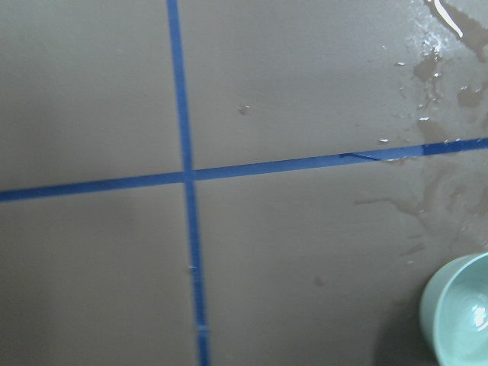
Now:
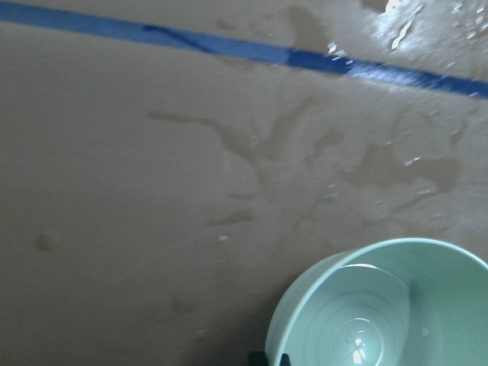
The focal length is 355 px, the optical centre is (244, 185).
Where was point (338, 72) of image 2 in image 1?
[456, 151]
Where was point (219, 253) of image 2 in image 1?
[410, 270]
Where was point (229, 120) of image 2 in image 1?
[398, 195]
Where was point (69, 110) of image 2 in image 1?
[314, 210]
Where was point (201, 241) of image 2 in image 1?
[398, 266]
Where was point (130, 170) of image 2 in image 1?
[352, 235]
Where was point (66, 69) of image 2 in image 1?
[307, 189]
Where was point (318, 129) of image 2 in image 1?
[450, 187]
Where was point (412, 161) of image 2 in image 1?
out of view
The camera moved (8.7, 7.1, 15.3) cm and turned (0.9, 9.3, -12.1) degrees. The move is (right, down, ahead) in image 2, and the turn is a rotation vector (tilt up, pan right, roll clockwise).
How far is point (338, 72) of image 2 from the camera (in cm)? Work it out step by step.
Same point in image 1: (456, 151)
Lens distortion: small
With the camera's turn undone = (456, 151) rotated by (-0.9, -9.3, 12.1) degrees = (386, 195)
Disparity in y = 195 − 72 = 123 px
Pixels from centre = 195 − 185 = 10 px
Depth = (focal length × move down − pixels from centre × move ahead) ÷ disparity = (355 × 7.1 − 10 × 15.3) ÷ 123 = (2520.5 − 153) ÷ 123 = 2367.5 ÷ 123 = 19.2 cm
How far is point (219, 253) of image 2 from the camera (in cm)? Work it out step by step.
Same point in image 1: (410, 270)
Lens distortion: small
With the camera's turn undone = (410, 270) rotated by (-0.9, -9.3, 12.1) degrees = (325, 296)
Disparity in x = 325 − 219 = 106 px
Pixels from centre = 325 − 244 = 81 px
Depth = (focal length × move right − pixels from centre × move ahead) ÷ disparity = (355 × 8.7 − 81 × 15.3) ÷ 106 = (3088.5 − 1239.3) ÷ 106 = 1849.2 ÷ 106 = 17.4 cm
